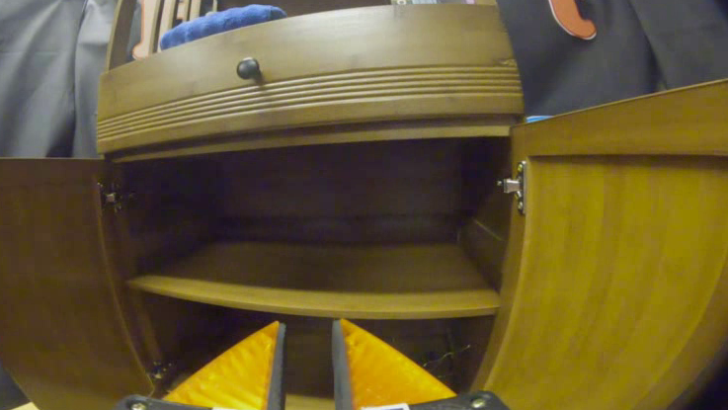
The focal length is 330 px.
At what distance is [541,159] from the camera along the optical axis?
0.249 metres

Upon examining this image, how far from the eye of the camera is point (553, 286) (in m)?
0.235

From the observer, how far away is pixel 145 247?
44.2 cm

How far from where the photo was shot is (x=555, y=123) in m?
0.214

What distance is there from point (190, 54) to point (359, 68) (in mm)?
211

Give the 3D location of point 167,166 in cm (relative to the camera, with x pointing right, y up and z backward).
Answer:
(-36.1, 8.0, -50.4)

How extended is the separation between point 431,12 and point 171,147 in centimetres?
35.5

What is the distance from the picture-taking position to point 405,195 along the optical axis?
0.659m

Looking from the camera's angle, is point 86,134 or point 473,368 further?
point 86,134

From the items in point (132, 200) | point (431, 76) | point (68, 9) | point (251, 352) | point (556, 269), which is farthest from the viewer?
point (68, 9)

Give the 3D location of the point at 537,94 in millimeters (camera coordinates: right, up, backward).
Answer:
(453, 301, -675)

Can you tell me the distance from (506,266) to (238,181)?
1.914ft

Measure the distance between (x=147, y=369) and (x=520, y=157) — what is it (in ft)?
2.177

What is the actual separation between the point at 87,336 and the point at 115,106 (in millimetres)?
389

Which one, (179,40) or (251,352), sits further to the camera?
(179,40)

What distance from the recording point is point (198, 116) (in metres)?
0.310

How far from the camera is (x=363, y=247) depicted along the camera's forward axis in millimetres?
639

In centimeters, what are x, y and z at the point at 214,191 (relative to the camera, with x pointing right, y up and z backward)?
(-34.4, 3.5, -68.0)

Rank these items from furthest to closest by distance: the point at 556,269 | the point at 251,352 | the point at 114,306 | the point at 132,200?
the point at 132,200, the point at 114,306, the point at 556,269, the point at 251,352

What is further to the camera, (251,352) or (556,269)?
(556,269)

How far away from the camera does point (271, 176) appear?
678 mm

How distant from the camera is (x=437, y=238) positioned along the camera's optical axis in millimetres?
665

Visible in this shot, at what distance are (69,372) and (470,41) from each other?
703mm
